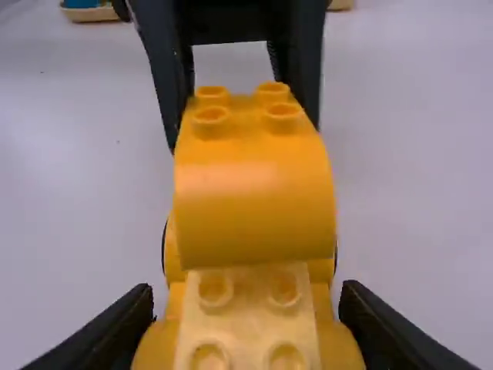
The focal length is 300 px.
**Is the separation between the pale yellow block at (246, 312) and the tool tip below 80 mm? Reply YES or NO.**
YES

